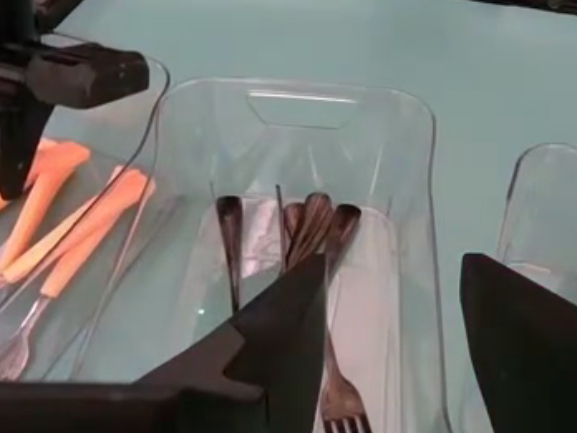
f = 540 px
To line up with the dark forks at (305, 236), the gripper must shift left.
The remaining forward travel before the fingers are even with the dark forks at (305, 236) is 0.253 m.
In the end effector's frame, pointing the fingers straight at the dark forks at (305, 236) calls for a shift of 0.038 m to the left and 0.113 m down.
